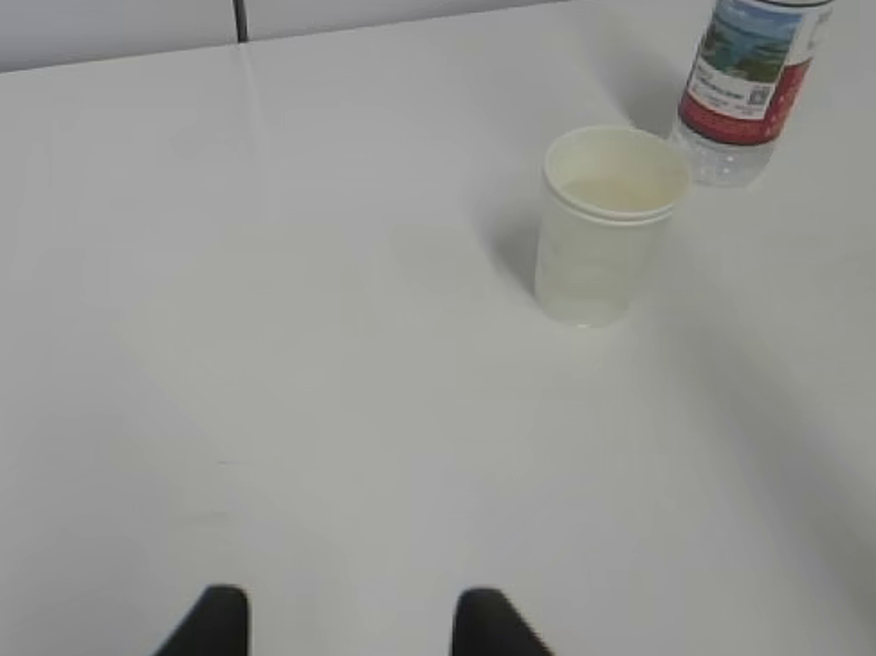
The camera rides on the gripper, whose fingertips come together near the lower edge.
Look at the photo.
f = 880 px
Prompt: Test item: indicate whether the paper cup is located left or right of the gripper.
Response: Right

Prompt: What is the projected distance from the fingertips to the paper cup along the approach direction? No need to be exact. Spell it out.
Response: Thirty-two centimetres

